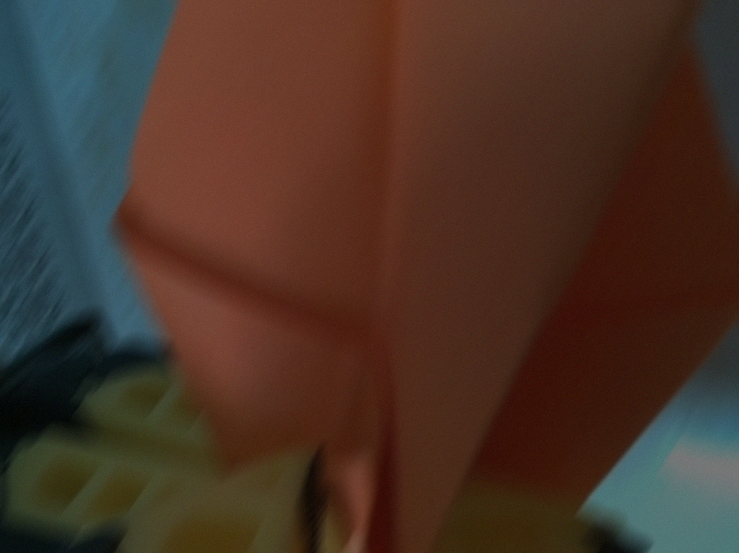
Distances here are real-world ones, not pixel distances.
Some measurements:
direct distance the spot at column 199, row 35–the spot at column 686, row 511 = 12.3 cm.
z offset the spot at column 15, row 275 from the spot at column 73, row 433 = 47.2 cm.
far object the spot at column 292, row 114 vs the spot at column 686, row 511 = The spot at column 686, row 511.
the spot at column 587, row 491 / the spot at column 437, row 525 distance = 4.5 cm.
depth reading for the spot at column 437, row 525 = 6.5 cm.
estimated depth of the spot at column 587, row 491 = 9.6 cm.
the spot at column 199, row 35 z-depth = 8.1 cm.
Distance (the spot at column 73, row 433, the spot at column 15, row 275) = 58.6 cm.
